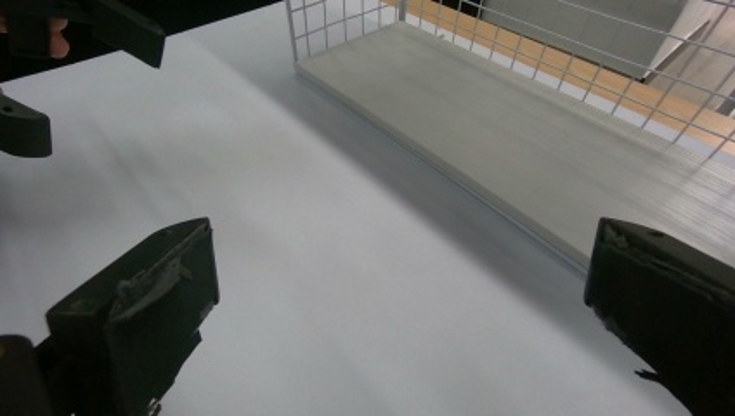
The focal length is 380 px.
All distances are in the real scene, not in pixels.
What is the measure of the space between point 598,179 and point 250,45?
376 millimetres

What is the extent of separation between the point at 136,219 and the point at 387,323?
7.56 inches

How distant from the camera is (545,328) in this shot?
21.8 cm

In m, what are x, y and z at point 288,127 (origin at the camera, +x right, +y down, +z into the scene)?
(-0.069, -0.071, 0.335)

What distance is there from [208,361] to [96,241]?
125 millimetres

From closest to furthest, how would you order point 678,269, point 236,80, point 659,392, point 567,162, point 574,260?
point 678,269 < point 659,392 < point 574,260 < point 567,162 < point 236,80

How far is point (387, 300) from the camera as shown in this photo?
0.752 feet

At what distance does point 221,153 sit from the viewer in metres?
0.312

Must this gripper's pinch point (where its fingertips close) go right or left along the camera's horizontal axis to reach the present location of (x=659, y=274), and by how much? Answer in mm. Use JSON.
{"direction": "right", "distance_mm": 45}

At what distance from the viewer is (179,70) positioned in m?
0.391

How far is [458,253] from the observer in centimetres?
25.1

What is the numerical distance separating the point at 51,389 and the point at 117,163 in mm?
302

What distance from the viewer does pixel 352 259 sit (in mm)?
248

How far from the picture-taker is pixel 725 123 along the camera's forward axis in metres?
0.346

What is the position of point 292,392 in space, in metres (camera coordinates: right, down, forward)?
(-0.039, 0.096, 0.196)

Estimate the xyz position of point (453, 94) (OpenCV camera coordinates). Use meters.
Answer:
(0.080, -0.104, 0.347)

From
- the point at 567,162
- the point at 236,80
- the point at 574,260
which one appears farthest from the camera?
the point at 236,80

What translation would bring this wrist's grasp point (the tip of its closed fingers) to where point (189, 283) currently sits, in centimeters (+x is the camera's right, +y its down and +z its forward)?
(-4.4, 0.9, -3.8)

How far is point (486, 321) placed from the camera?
0.725ft

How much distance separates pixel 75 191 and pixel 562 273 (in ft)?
1.156

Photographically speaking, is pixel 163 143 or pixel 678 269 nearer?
pixel 678 269

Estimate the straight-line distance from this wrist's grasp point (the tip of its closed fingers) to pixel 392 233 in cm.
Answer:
15.0

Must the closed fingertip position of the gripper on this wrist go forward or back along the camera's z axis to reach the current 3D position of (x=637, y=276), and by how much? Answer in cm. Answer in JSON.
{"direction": "back", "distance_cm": 4.0}

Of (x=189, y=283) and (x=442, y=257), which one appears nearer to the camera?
(x=189, y=283)

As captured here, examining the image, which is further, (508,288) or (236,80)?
(236,80)

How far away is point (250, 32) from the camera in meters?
0.447

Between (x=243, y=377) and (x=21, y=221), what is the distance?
0.204 metres
